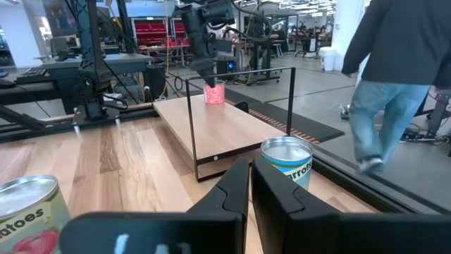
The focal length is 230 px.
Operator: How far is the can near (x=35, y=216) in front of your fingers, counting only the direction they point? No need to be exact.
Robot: about 0.08 metres
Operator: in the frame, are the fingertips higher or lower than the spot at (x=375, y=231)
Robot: higher
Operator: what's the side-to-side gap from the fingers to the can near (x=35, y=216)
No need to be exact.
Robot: 0.20 metres to the left
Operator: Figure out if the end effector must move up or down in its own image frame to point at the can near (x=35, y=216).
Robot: down
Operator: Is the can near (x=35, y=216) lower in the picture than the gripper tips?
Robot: yes
